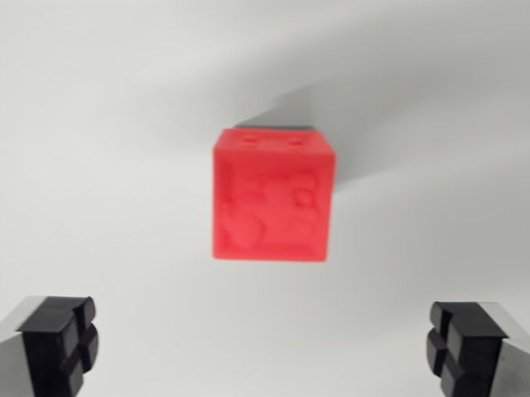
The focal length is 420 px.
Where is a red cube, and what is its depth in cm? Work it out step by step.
Position in the image: (273, 174)
Edge pixels: (214, 192), (331, 196)
Apparent size = sqrt((331 - 214)^2 + (196 - 192)^2) = 117 px
True size: about 5.3 cm
Depth = focal length * true size / apparent size = 420 * 5.3 / 117 = 19.0 cm
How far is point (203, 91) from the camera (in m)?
0.280
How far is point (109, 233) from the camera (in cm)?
31.0
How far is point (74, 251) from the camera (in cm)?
31.5
